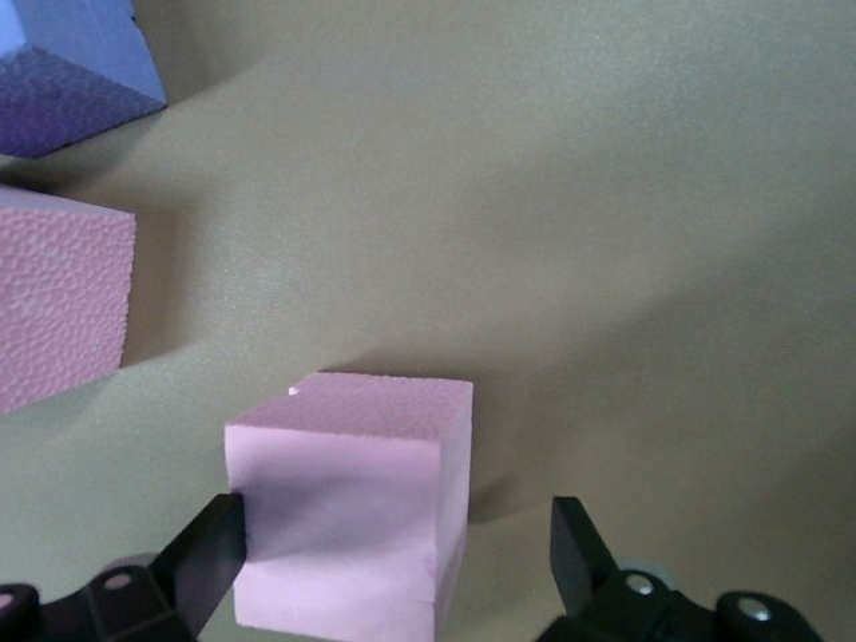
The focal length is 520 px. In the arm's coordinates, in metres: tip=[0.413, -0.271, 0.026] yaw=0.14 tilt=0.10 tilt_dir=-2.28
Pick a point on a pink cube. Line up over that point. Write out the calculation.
Pink cube: pixel (347, 520)
Spot straight below the gripper: (399, 522)
Gap right in the picture ≈ -0.010 m
Gap up in the picture ≈ 0.015 m
Picture right, in the arm's axes = (cos(yaw), sin(yaw)) = (cos(0.14), sin(0.14)) = (0.990, 0.140)
Picture up, in the arm's axes = (-sin(yaw), cos(yaw)) = (-0.140, 0.990)
Move = gap right × picture right + gap up × picture up = -0.010 × (0.990, 0.140) + 0.015 × (-0.140, 0.990) = (-0.012, 0.013) m
New position = tip + move = (0.413, -0.271) + (-0.012, 0.013) = (0.401, -0.258) m
Distance to move = √((-0.012)² + 0.013²) = 0.018 m
Lined up before moving (within 0.02 m)? 0.018 < 0.02, so yes
